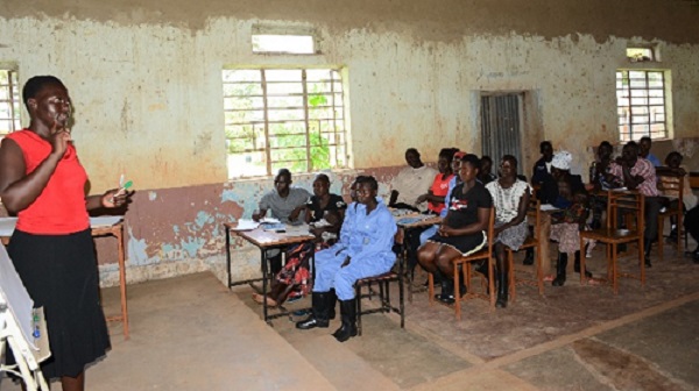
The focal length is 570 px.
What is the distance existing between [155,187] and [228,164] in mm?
935

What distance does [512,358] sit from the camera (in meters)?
4.00

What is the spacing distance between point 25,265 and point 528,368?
305 centimetres

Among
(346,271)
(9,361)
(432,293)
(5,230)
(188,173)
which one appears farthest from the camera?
(188,173)

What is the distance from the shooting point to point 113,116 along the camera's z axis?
604cm

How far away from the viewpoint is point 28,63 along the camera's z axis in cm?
566

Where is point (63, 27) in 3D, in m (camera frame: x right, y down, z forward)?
(-2.90, -1.70, 5.80)

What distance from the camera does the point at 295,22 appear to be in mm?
6879

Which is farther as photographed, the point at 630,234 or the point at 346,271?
the point at 630,234

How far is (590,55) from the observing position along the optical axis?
934 cm

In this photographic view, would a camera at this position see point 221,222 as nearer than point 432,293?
No

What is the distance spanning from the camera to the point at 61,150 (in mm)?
2236

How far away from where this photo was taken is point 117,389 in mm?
3186

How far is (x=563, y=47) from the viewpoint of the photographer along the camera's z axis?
9047 mm

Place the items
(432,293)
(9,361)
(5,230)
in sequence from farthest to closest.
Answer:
(432,293) > (5,230) > (9,361)

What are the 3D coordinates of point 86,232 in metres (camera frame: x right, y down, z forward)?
(-1.16, 0.16, 2.53)

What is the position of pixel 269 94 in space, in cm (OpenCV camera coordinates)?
(-97, -123, 699)

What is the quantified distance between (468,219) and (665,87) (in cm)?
759

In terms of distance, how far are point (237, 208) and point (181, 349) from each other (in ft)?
9.77

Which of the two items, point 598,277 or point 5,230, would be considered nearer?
point 5,230

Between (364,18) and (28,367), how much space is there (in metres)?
6.10

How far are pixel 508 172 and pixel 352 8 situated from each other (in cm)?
312

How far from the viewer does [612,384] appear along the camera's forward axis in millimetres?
3557
